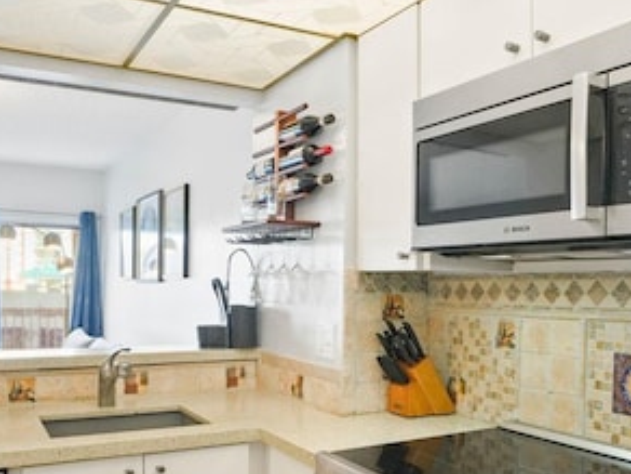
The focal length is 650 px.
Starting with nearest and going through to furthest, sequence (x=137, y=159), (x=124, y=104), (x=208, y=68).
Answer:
(x=208, y=68) < (x=124, y=104) < (x=137, y=159)

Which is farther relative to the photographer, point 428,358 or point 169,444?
point 428,358

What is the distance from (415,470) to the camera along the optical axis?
1.44 meters

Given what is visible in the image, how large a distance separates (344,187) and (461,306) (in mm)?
532

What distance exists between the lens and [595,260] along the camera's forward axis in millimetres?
1590

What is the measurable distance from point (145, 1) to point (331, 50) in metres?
0.64

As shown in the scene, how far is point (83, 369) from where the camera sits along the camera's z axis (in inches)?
90.4

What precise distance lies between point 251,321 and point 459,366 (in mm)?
919

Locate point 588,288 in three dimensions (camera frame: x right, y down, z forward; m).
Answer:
(0.70, 0.14, 1.68)

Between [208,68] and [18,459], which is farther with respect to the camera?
[208,68]

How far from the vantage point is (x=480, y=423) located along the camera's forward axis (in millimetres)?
1929

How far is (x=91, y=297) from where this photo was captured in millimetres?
5973

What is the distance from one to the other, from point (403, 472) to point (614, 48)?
3.14ft

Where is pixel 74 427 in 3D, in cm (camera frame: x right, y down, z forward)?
(-80, 63, 207)

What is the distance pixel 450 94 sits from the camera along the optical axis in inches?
64.4

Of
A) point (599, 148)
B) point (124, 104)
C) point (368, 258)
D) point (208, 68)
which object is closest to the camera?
point (599, 148)

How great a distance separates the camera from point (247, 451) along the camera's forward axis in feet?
6.10

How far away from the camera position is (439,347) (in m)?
2.14

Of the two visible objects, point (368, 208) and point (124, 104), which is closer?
point (368, 208)

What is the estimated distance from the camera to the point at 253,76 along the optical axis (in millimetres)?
2474

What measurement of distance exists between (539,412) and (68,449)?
1265mm

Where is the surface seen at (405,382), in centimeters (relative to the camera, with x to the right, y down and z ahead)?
(28, 46, 200)

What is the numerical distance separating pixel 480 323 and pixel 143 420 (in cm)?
121
